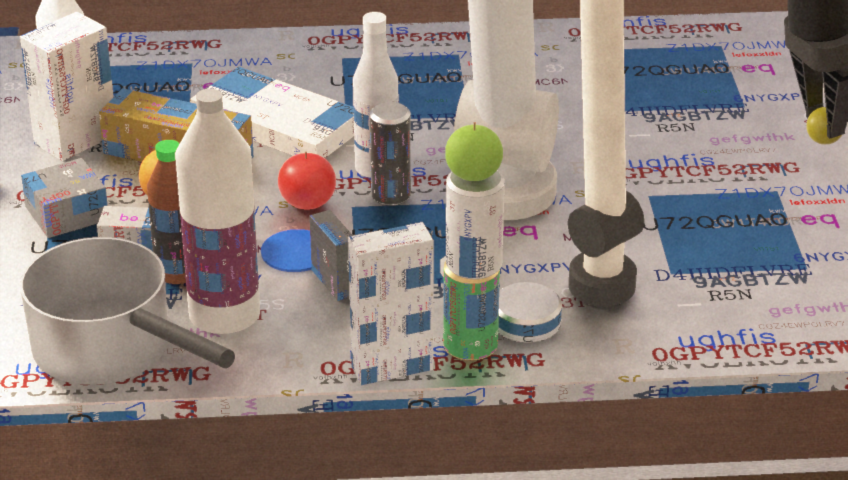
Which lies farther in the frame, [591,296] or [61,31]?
[61,31]

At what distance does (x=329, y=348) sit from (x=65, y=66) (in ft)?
1.921

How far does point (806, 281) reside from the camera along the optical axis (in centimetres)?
250.4

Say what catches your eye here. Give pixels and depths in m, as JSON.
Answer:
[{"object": "can", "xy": [474, 226], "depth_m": 2.252}]

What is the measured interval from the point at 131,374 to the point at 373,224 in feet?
1.391

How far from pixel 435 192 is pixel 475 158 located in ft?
1.522

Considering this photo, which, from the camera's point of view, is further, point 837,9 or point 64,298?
point 64,298

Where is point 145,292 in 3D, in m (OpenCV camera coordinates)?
(-0.342, 0.065, 2.437)

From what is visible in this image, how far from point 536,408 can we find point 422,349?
1008 millimetres

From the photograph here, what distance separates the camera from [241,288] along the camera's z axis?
2.387 metres

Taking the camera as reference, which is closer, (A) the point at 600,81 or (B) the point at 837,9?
(B) the point at 837,9

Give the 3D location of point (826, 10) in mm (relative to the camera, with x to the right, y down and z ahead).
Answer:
(401, -229, 1977)

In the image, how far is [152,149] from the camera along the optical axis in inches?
106.74

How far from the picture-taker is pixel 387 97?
2631 millimetres

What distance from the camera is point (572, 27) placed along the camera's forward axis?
3045 millimetres

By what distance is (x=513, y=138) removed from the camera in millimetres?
2554

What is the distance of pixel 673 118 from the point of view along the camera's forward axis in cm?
282.6

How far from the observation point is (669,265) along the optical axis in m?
2.532
